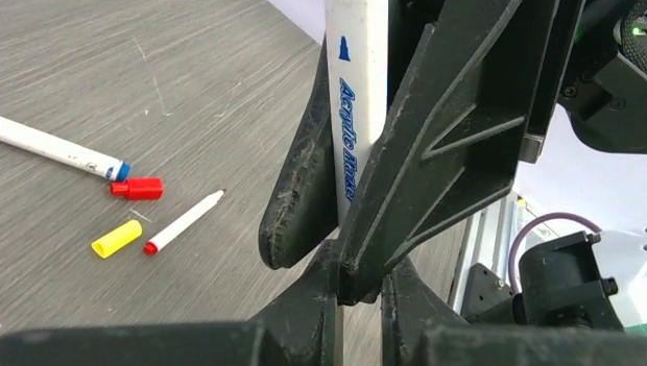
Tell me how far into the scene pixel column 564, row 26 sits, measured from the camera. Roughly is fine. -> The camera is 13 cm from pixel column 564, row 26.
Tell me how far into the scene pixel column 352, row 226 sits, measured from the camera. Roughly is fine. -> The camera is 10 cm from pixel column 352, row 226.
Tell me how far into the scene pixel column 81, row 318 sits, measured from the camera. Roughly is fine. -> The camera is 28 cm from pixel column 81, row 318.
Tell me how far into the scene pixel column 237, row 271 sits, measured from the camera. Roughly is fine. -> The camera is 35 cm from pixel column 237, row 271.
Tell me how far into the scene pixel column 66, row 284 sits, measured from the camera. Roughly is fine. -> The camera is 29 cm from pixel column 66, row 284.
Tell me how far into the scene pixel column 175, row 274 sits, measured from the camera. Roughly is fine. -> The camera is 32 cm from pixel column 175, row 274.
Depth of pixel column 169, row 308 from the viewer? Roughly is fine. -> Its depth is about 31 cm.
